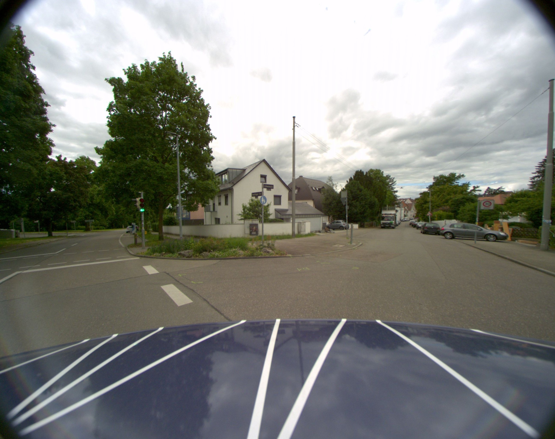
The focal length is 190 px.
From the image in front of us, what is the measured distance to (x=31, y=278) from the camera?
6.20 meters

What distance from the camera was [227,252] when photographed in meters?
8.37

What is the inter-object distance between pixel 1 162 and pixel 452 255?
24981 millimetres

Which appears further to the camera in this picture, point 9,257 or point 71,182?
point 71,182

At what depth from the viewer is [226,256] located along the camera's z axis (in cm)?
791

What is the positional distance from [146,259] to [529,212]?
36456 mm

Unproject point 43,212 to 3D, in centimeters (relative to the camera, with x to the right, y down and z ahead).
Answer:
(-3508, -138, 2904)

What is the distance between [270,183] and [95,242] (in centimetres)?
1978

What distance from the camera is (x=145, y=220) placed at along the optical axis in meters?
27.1

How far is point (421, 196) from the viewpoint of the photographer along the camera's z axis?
53875 millimetres

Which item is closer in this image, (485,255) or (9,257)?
(485,255)

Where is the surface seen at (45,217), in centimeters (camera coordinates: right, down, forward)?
(-3318, -66, 2778)

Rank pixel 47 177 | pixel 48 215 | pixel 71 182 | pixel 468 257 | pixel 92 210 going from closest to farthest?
pixel 468 257
pixel 47 177
pixel 48 215
pixel 71 182
pixel 92 210

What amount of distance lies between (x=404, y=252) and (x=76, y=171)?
4741cm

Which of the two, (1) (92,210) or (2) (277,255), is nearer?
(2) (277,255)

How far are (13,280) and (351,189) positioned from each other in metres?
36.4

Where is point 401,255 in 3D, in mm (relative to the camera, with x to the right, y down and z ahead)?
(5562, 1510, 8813)

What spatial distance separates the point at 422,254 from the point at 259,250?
291 inches

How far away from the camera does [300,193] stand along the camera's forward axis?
4120cm

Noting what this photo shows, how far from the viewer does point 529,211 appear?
21.9 meters

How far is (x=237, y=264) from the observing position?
7.42 m

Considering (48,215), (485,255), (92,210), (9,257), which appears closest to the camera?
(485,255)

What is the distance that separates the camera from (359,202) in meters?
33.9
